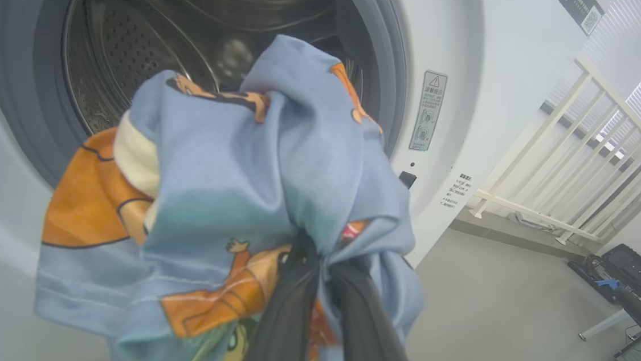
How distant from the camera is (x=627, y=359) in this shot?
0.940 meters

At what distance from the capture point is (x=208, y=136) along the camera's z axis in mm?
79

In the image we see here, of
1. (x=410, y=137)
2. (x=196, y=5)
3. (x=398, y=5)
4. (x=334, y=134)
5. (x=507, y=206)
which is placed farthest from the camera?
(x=507, y=206)

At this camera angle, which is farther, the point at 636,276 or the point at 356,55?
the point at 636,276

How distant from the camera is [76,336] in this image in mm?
320

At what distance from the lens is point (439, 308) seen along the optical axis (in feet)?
2.945

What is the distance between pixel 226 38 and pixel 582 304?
1.996 meters

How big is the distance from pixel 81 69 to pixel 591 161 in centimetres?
228.6

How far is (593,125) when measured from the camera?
4.623ft

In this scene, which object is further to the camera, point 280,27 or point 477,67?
point 280,27

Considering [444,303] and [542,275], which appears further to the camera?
[542,275]

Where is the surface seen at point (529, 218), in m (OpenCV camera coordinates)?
(1.399, 0.251, 1.750)

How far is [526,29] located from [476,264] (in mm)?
1295

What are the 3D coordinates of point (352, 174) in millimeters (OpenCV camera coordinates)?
(9, -2, 78)

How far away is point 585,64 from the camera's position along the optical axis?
1.220m

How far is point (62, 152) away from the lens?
0.235 meters

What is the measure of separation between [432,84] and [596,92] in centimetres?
168.7

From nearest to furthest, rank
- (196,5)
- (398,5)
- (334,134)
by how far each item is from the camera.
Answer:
(334,134), (398,5), (196,5)

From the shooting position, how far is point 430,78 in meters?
0.270

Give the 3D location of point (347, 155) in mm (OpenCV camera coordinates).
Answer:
(8, -7, 79)

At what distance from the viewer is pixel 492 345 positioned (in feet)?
2.737

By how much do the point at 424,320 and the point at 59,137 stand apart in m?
0.932

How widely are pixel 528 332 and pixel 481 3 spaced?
1.234 m
